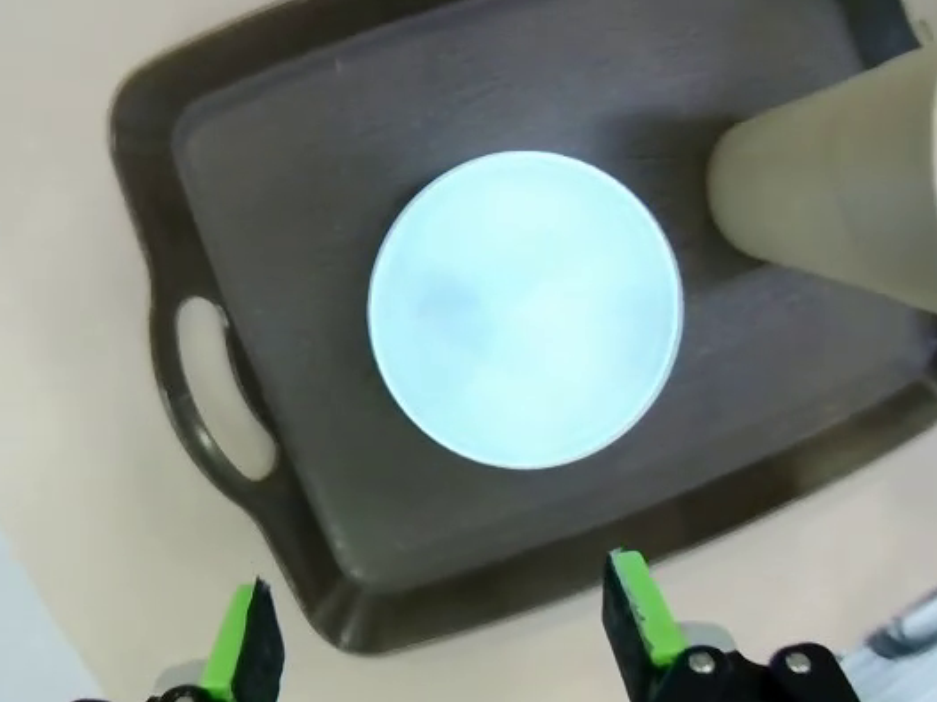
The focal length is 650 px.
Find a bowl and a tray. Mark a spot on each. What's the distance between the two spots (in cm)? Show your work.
Bowl: at (527, 310), depth ≈ 25.5 cm
Tray: at (192, 212), depth ≈ 26.6 cm
Gap across the image ≈ 14.8 cm
Depth gap = 26.6 - 25.5 = 1.1 cm
Straight-line distance = √(gap across the image² + depth gap²) = √(14.8² + 1.1²) = 14.8 cm
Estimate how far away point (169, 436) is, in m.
0.28
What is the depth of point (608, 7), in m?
0.26
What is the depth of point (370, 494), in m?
0.30
